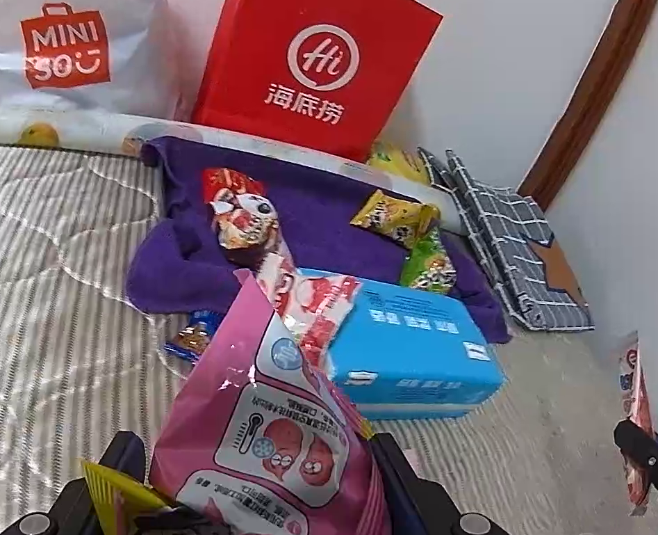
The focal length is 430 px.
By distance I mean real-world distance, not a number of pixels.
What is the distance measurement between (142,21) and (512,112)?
66.5cm

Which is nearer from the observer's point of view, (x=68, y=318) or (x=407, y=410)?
(x=68, y=318)

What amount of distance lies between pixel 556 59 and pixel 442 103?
0.934ft

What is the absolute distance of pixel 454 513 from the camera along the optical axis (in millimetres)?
75

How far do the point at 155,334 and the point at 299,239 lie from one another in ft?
0.619

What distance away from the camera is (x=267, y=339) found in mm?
94

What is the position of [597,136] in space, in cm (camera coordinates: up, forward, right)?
(28.6, 73.1, 56.5)

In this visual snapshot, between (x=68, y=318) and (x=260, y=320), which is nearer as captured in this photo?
(x=260, y=320)

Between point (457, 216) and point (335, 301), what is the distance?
17.29 inches

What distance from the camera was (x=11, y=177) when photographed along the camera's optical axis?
12.12 inches

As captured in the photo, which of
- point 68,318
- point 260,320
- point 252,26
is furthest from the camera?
point 252,26

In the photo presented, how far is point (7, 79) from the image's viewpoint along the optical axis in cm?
31.5

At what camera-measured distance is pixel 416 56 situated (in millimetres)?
481

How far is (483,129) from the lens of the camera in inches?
29.50

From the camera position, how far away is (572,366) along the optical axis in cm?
51.2

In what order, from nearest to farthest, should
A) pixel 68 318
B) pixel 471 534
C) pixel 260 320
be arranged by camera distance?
pixel 471 534 < pixel 260 320 < pixel 68 318

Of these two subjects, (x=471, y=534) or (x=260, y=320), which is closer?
(x=471, y=534)

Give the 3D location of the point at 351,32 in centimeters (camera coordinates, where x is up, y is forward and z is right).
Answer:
(27.6, 44.8, 3.7)

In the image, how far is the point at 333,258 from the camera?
1.352 feet

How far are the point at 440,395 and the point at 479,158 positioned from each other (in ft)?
2.091

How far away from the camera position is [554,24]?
63.0 cm

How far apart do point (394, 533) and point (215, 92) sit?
48.1 centimetres

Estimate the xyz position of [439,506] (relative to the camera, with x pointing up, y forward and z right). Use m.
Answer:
(-0.048, 0.078, 0.025)
